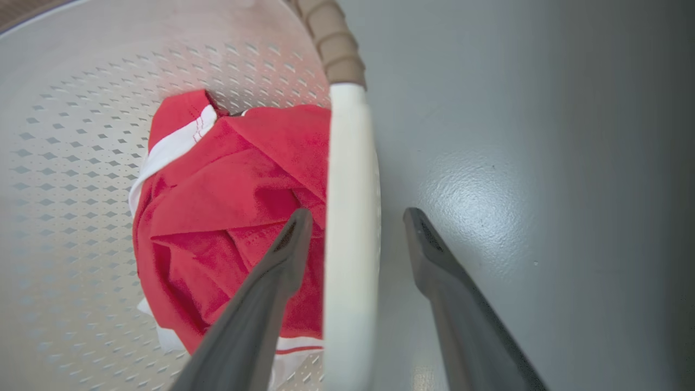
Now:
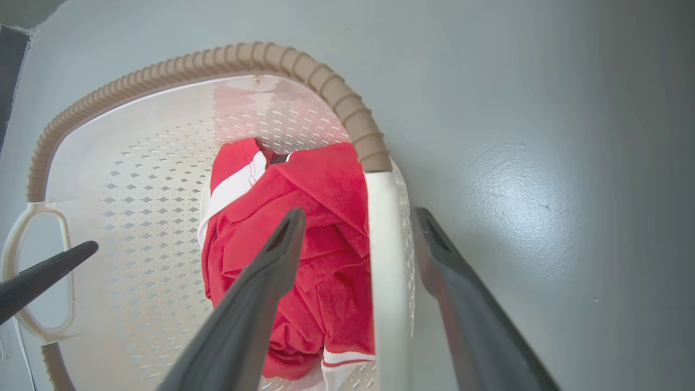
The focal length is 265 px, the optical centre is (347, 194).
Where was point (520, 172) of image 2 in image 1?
[493, 151]
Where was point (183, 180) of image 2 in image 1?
[120, 141]
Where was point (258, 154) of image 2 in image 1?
[207, 108]
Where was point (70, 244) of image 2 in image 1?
out of view
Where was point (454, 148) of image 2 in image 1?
[428, 123]
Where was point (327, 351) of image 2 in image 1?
[278, 336]
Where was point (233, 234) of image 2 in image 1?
[171, 199]
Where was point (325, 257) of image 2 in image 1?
[278, 225]
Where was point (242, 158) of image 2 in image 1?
[188, 113]
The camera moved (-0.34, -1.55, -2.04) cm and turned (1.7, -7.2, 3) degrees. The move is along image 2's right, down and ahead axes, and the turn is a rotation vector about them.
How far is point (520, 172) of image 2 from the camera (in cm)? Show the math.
Match in image 1: (493, 151)
Lens distortion: small
Without the rotation = (493, 151) rotated by (-1.7, 7.2, -3) degrees = (536, 147)
Parallax in y = 147 − 172 = -25 px
Pixels from centre = 147 − 194 = -47 px
Depth = (focal length × move down − pixels from centre × move ahead) / parallax = (265 × (-1.55) − (-47) × (-2.04)) / (-25) = (-410.75 − 95.88) / (-25) = -506.63 / (-25) = 20.3 cm
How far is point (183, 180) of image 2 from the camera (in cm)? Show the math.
Match in image 1: (120, 141)
Lens distortion: too large to triangulate
Estimated depth ≈ 26.2 cm
